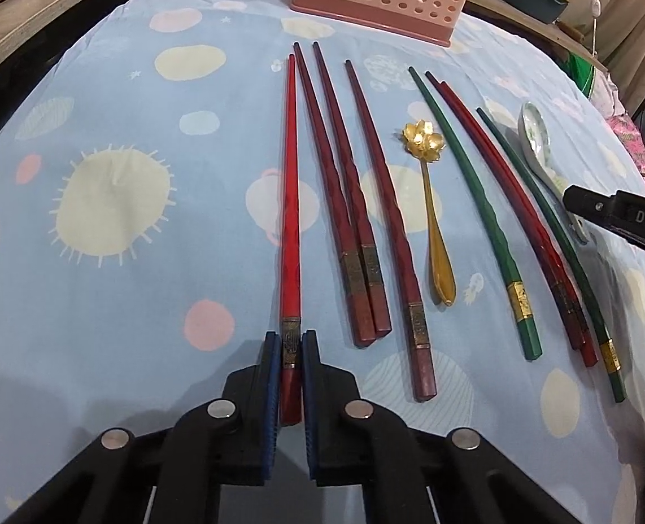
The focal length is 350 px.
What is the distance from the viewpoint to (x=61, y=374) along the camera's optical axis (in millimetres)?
99

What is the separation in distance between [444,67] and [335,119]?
0.549 feet

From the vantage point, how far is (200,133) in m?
0.172

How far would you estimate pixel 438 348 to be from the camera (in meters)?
0.138

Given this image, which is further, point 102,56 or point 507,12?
point 507,12

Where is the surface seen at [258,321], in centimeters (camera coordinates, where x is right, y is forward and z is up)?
(-2.4, 12.9, -2.2)

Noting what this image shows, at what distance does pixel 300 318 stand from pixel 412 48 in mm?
284

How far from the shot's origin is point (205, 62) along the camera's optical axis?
8.22 inches

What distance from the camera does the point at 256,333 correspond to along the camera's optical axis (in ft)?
0.414

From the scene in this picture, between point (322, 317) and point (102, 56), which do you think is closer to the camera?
point (322, 317)

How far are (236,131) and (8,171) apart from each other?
0.143m

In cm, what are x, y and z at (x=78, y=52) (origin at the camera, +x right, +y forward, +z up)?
(-20.5, 20.1, 18.0)

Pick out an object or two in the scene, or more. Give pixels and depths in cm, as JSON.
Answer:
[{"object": "gold flower spoon", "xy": [431, 201], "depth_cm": 18.0}]

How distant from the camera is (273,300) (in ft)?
0.441

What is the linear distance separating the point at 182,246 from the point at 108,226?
0.038 metres

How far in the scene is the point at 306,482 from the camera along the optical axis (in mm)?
103

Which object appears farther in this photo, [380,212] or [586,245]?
[586,245]

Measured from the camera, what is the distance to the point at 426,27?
1.009 feet
